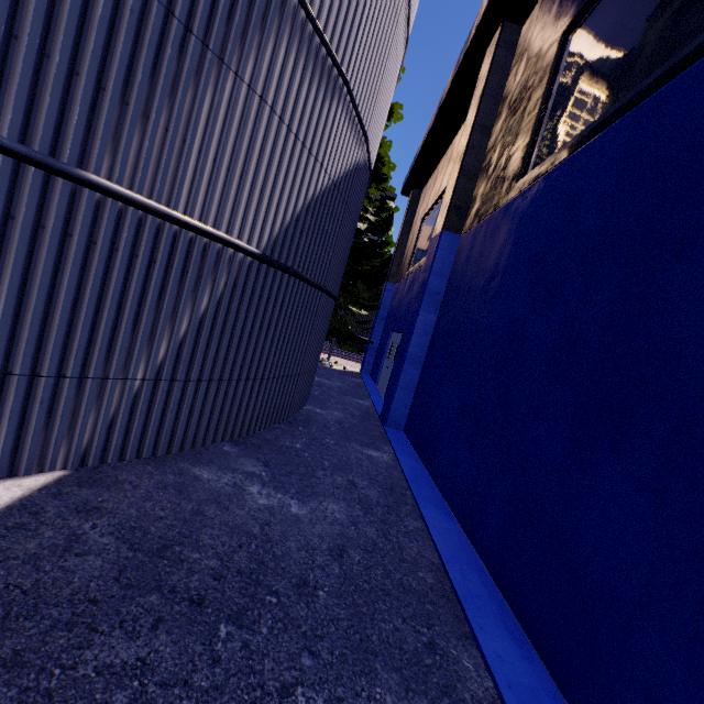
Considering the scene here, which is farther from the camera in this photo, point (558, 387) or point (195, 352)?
point (195, 352)

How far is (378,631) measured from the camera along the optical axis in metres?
2.69

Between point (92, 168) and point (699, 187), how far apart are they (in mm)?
4881

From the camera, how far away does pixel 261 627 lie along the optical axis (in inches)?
96.3

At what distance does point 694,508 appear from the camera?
2.03 meters

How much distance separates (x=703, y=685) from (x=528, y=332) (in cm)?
321

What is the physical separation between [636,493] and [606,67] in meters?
5.18

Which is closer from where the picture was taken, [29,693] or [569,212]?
[29,693]

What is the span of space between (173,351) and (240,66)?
331 centimetres

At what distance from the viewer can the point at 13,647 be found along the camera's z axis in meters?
1.92

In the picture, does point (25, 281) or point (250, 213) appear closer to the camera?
point (25, 281)

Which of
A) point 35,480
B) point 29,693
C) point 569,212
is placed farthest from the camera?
point 569,212

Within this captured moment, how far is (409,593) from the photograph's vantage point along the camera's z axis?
3.20 m

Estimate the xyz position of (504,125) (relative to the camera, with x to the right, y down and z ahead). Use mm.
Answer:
(3277, -4862, 7570)

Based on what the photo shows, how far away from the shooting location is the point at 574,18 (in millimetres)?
5559

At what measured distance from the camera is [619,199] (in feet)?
11.0

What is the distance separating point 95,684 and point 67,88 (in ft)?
13.7

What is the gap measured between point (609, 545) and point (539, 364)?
6.22 ft

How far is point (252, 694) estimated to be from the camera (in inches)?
79.3

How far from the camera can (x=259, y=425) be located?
6117 millimetres

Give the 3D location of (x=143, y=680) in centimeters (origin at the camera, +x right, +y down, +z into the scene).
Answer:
(-114, 180, 193)

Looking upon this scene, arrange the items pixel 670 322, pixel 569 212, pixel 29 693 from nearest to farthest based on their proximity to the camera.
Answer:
pixel 29 693 < pixel 670 322 < pixel 569 212

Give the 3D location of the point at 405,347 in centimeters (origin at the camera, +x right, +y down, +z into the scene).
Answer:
(135, -13, 893)
